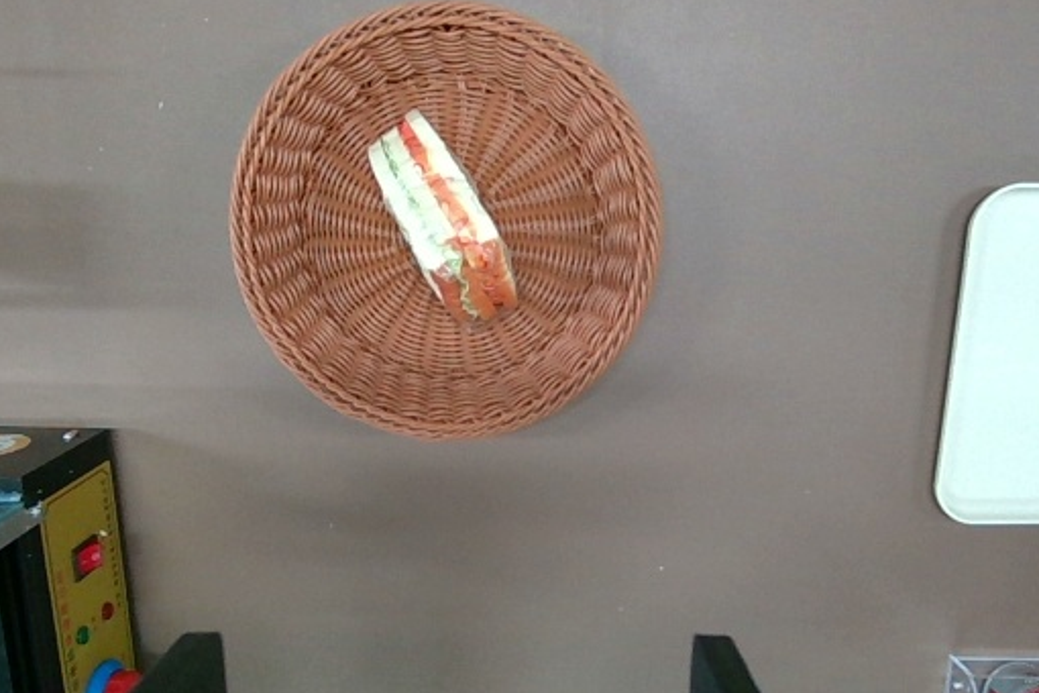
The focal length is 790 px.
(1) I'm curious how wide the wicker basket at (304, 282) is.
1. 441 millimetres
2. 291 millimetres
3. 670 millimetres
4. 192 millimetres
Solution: 2.
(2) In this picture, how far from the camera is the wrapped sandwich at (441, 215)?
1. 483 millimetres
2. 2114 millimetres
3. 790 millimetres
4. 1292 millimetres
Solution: 1.
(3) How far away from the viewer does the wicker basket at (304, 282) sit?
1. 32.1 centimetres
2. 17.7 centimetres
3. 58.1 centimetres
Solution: 3.
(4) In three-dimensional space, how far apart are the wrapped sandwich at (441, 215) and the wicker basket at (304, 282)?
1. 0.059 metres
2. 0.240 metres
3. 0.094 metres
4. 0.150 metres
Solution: 4.
